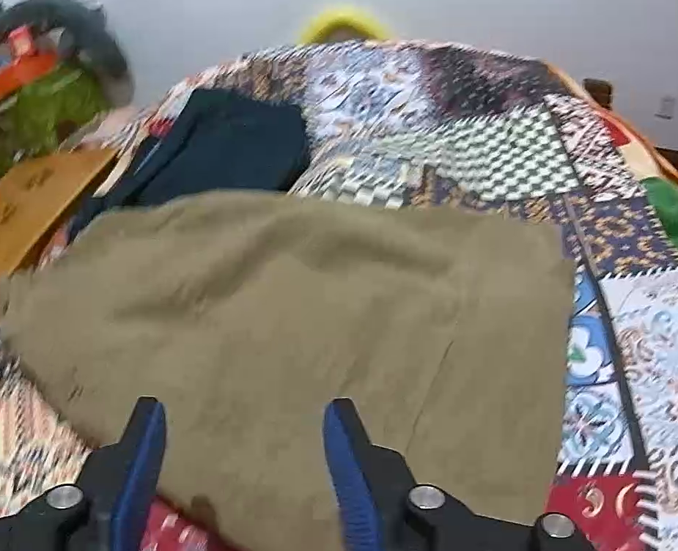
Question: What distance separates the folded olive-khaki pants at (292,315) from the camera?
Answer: 24.1 centimetres.

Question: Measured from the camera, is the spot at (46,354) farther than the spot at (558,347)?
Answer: No.

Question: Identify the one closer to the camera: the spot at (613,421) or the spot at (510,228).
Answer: The spot at (613,421).

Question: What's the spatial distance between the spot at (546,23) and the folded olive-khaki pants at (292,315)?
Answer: 157.4 centimetres.

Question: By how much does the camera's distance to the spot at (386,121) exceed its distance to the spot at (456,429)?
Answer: 45.4 centimetres.

